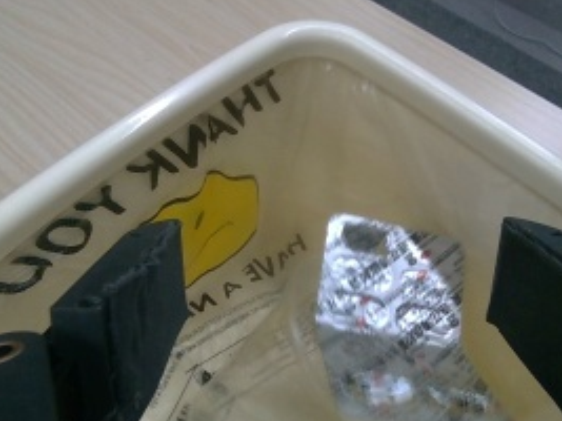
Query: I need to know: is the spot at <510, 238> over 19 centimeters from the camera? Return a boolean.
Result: False
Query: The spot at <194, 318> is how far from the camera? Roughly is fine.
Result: ~23 centimeters
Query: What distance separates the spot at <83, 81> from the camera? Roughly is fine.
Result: ~34 centimeters
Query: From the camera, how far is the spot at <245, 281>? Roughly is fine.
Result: ~24 centimeters
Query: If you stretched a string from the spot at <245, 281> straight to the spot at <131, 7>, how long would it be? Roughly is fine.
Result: ~28 centimeters
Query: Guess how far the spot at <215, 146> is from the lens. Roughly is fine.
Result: ~16 centimeters
